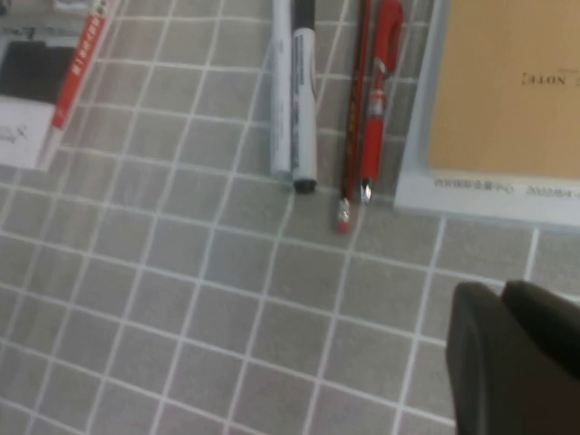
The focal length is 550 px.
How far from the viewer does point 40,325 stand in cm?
40.3

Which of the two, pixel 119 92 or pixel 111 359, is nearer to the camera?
pixel 111 359

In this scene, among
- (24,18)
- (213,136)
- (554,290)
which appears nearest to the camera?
(554,290)

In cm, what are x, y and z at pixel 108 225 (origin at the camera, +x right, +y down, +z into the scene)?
(-12.8, 0.1, 40.4)

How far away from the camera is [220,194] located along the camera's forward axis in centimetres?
37.5

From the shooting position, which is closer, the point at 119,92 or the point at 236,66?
the point at 236,66

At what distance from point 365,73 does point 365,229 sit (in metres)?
0.105

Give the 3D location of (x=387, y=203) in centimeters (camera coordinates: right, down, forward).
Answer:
(6.3, -1.2, 33.2)

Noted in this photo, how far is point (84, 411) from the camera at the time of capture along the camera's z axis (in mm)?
371

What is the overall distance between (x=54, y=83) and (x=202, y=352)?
24.8 centimetres

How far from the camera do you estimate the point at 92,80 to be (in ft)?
1.470

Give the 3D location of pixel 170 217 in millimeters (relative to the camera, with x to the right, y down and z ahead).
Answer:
(-79, -4, 385)

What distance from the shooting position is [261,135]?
0.375 metres

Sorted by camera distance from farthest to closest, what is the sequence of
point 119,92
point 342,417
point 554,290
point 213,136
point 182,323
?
1. point 119,92
2. point 213,136
3. point 182,323
4. point 342,417
5. point 554,290

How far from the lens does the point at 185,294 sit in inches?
14.39

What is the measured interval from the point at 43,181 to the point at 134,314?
0.144 metres

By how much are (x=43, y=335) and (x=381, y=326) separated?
245 mm

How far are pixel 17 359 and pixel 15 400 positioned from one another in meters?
0.029

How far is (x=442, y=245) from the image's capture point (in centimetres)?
31.4

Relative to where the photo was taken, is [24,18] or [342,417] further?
[24,18]

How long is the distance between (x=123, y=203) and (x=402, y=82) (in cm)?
21.4

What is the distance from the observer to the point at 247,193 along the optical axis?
0.368m

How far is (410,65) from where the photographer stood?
350 mm
